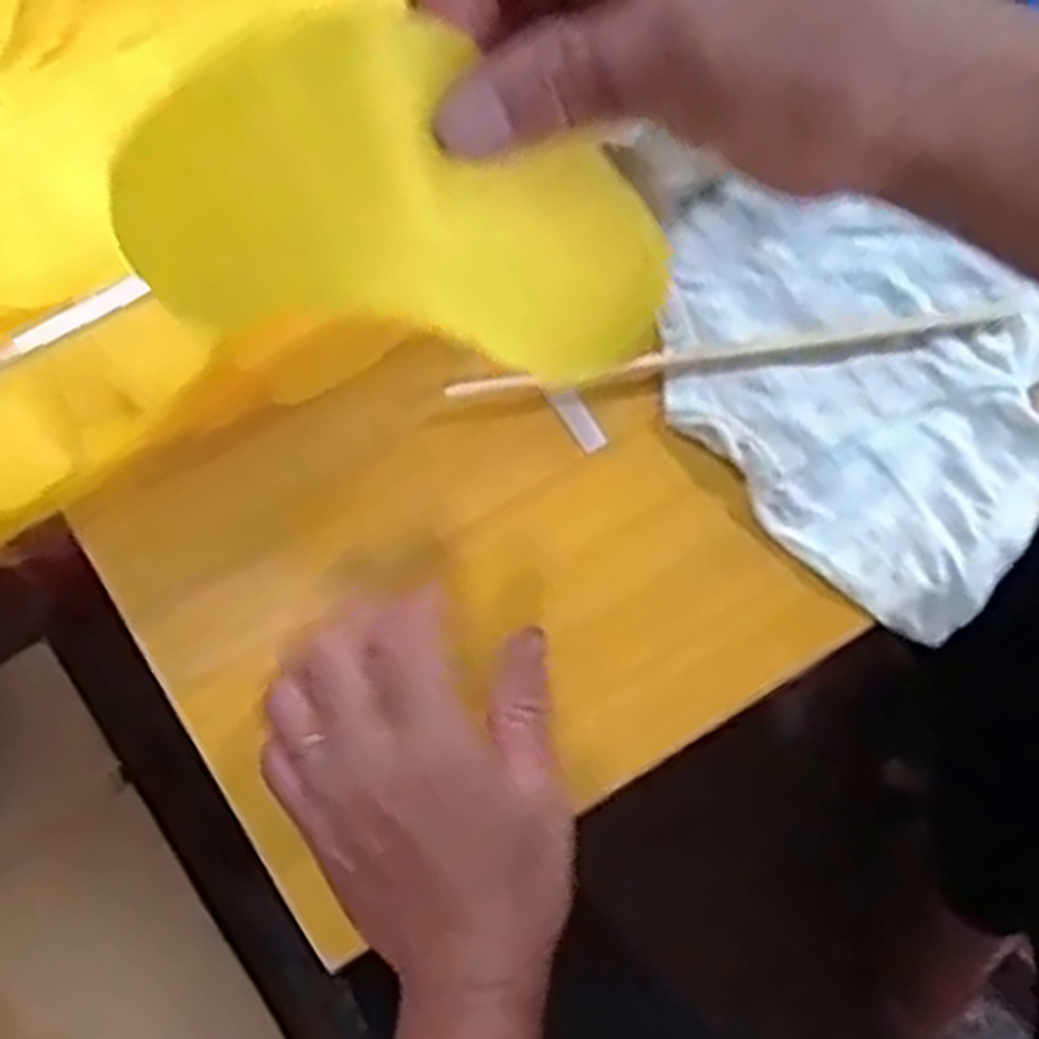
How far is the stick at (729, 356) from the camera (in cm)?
50.0
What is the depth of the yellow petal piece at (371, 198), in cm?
26.7
